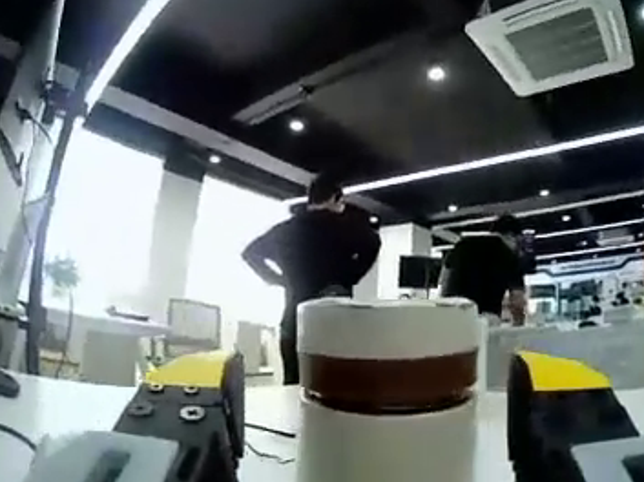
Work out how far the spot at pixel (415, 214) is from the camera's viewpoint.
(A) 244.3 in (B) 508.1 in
(A) 244.3 in
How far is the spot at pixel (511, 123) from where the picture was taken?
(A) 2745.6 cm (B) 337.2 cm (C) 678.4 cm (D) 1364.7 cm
(B) 337.2 cm
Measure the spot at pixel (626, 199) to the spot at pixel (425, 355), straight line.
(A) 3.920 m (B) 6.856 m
(B) 6.856 m
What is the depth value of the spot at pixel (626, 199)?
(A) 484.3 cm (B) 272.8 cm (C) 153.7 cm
(A) 484.3 cm
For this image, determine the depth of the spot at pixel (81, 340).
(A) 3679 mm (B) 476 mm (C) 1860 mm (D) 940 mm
(C) 1860 mm
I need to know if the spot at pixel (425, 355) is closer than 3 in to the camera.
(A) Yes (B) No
(B) No
